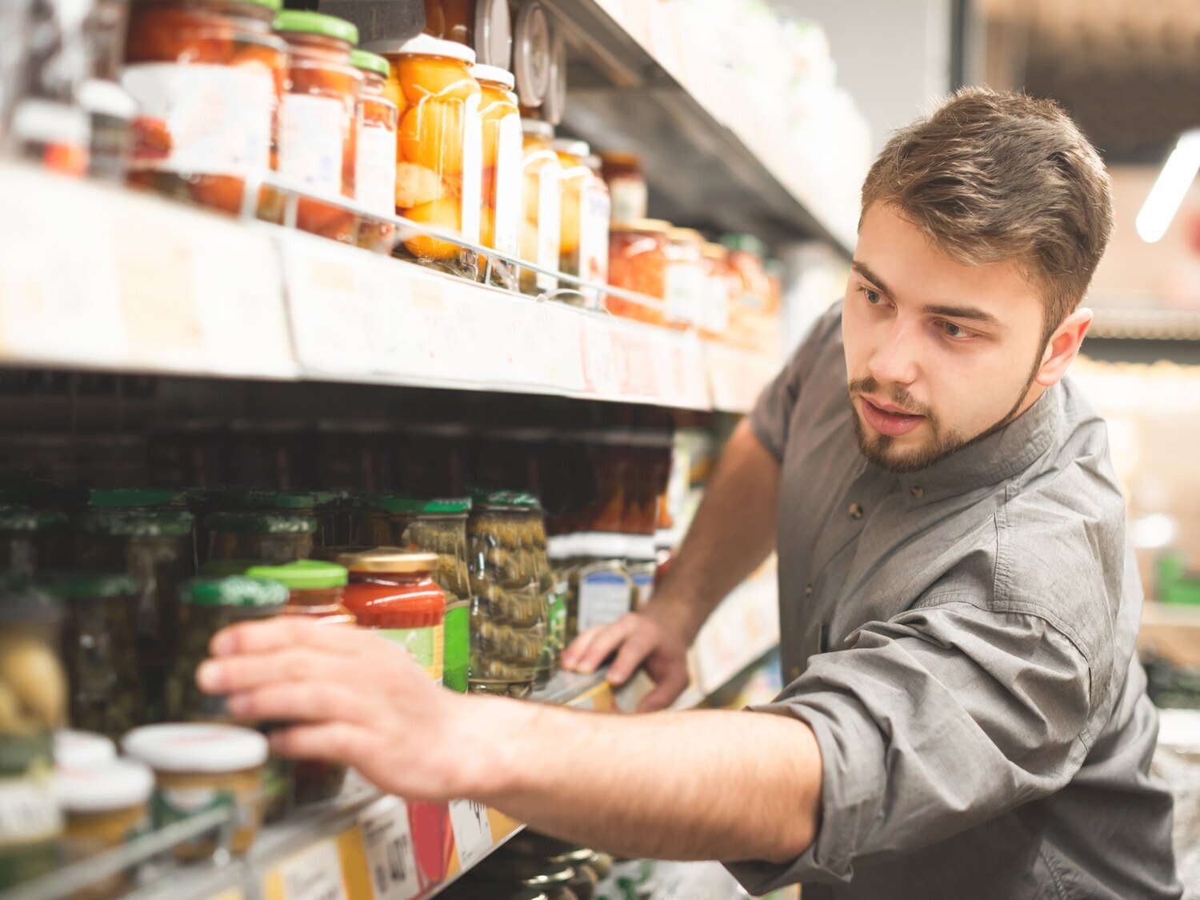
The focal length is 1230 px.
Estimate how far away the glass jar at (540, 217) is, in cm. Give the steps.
Edges: (542, 120), (538, 293)
Actual size ≈ 20.6 cm
Size in pixels = √((542 − 538)² + (293 − 120)²) = 173 px
Depth = focal length × actual size ÷ size in pixels = 1230 × 20.6 ÷ 173 = 146.5 cm
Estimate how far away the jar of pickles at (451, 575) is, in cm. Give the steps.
Edges: (450, 498), (447, 687)
Actual size ≈ 20.0 cm
Size in pixels = √((450 − 447)² + (687 − 498)²) = 189 px
Depth = focal length × actual size ÷ size in pixels = 1230 × 20.0 ÷ 189 = 130.2 cm
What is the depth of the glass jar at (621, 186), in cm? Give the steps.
Edges: (617, 151), (631, 222)
Actual size ≈ 12.6 cm
Size in pixels = √((631 − 617)² + (222 − 151)²) = 72 px
Depth = focal length × actual size ÷ size in pixels = 1230 × 12.6 ÷ 72 = 215.2 cm
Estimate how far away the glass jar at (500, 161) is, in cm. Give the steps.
Edges: (494, 66), (505, 286)
Actual size ≈ 23.1 cm
Size in pixels = √((505 − 494)² + (286 − 66)²) = 220 px
Depth = focal length × actual size ÷ size in pixels = 1230 × 23.1 ÷ 220 = 129.2 cm
